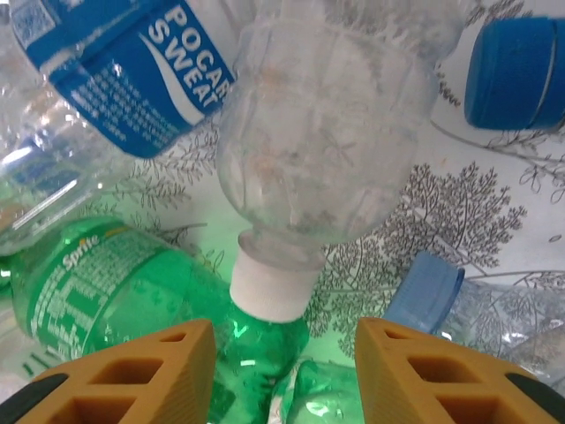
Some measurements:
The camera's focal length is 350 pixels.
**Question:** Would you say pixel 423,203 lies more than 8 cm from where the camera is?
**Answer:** Yep

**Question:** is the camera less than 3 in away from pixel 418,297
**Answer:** Nope

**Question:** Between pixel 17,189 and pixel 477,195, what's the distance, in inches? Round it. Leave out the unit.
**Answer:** 7

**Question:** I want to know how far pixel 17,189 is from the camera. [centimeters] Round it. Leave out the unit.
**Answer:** 12

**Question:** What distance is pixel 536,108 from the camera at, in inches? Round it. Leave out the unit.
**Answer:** 4

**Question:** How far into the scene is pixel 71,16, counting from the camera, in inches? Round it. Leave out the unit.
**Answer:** 4

